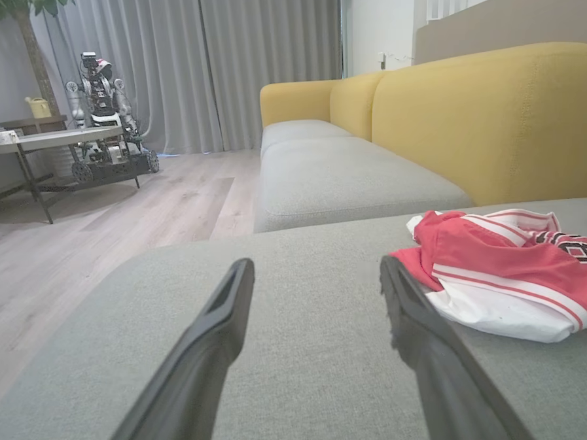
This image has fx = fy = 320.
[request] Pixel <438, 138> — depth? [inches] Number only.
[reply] 40.8
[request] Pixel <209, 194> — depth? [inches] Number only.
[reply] 88.9
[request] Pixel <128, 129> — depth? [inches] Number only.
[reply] 114.7
